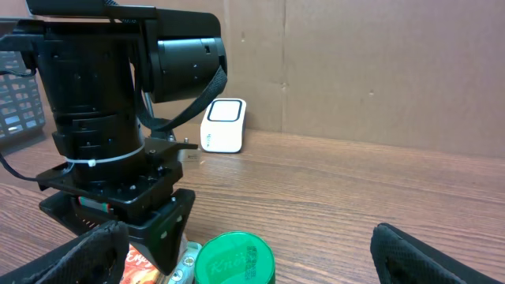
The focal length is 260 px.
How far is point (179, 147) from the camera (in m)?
0.261
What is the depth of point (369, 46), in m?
0.507
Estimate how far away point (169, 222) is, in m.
0.201
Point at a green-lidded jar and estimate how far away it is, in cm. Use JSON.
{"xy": [235, 261], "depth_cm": 20.6}
